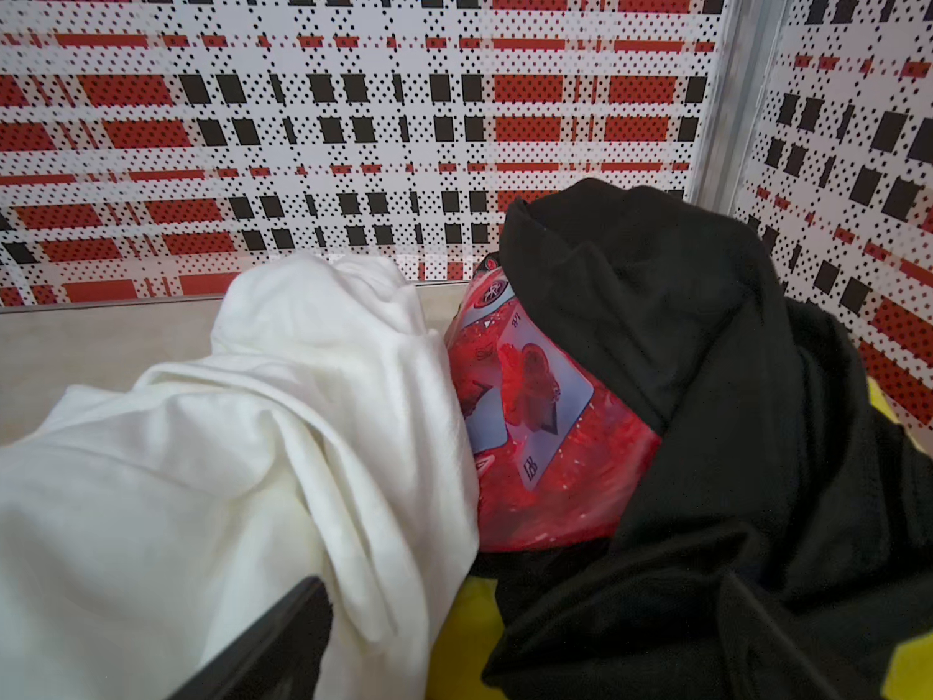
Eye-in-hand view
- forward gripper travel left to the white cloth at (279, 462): 1.4 inches.
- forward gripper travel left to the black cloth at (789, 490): 0.9 inches.
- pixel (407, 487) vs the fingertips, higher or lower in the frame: Higher.
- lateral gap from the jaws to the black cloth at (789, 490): Right: 2.8 inches.
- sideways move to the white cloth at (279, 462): Left: 2.8 inches.
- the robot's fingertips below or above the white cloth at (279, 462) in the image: Below.
